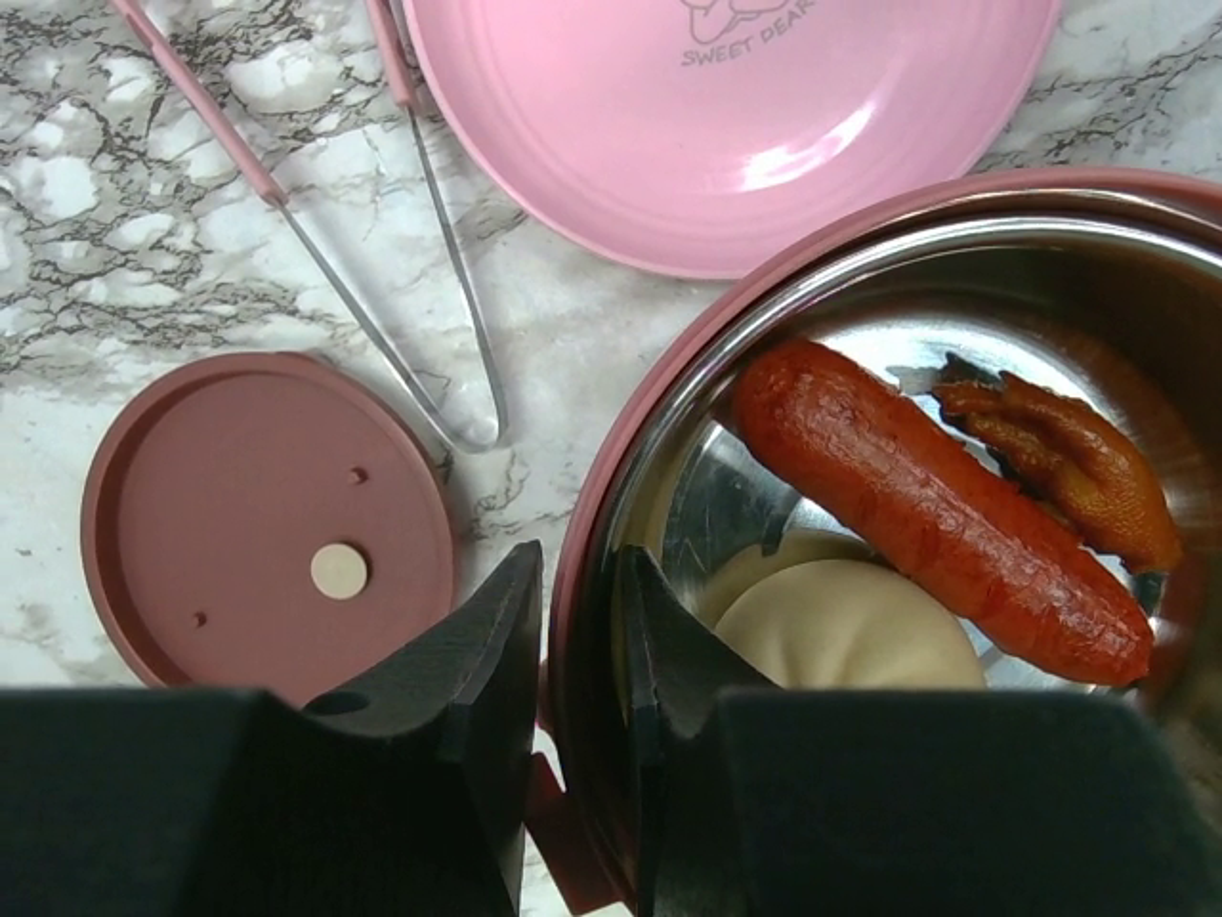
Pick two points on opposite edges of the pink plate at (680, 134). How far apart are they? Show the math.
Physical span ≈ 16.1 cm
Edge pixels: (463, 139), (993, 139)
Span in the image = 993 − 463 = 530 px
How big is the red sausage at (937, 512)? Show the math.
Physical span ≈ 9.0 cm
Edge pixels: (751, 366), (1144, 673)
Span in the image = √((1144 − 751)² + (673 − 366)²) = 499 px
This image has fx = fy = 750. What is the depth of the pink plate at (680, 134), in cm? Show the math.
Distance = focal length × physical span / span in the image = 750 × 16.1 / 530 = 22.8 cm
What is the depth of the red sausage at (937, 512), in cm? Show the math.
Distance = focal length × physical span / span in the image = 750 × 9.0 / 499 = 13.5 cm
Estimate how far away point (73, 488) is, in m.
0.285
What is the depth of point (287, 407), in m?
0.268
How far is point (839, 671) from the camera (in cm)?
13.9
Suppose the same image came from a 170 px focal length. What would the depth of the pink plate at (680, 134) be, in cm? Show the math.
Distance = focal length × physical span / span in the image = 170 × 16.1 / 530 = 5.2 cm
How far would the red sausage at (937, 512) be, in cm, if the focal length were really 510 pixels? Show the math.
Distance = focal length × physical span / span in the image = 510 × 9.0 / 499 = 9.2 cm
